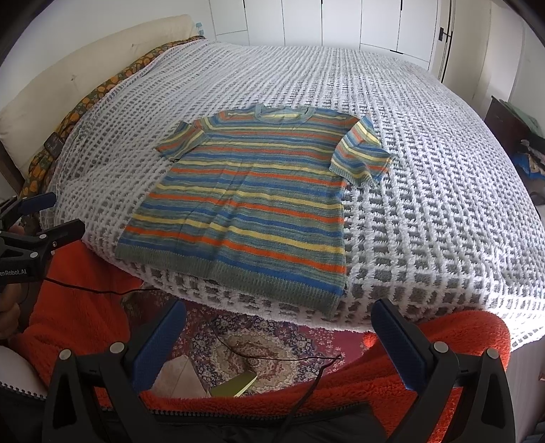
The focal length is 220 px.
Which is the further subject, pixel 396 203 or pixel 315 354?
pixel 315 354

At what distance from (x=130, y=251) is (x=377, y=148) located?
0.545m

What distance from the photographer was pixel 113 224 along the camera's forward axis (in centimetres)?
38.9

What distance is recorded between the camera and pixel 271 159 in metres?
0.434

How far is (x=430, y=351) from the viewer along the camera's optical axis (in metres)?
0.064

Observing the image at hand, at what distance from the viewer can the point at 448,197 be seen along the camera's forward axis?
13.43 inches

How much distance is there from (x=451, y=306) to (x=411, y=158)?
1.110 feet

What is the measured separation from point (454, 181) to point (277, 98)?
59.2cm

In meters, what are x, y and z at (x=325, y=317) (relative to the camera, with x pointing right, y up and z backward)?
(0.072, -0.131, -0.273)

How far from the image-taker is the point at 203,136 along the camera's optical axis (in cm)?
53.2

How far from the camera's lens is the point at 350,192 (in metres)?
0.363

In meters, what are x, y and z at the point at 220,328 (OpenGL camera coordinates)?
(-0.185, -0.369, -0.686)

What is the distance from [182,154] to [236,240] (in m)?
0.319

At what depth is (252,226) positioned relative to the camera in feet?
1.079

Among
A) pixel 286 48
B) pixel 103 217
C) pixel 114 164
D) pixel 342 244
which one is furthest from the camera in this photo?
pixel 286 48

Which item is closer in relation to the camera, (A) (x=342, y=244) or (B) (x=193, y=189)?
(A) (x=342, y=244)

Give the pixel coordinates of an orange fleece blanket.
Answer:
(471, 334)

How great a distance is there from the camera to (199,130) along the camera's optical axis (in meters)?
0.539

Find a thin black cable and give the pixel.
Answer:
(274, 359)
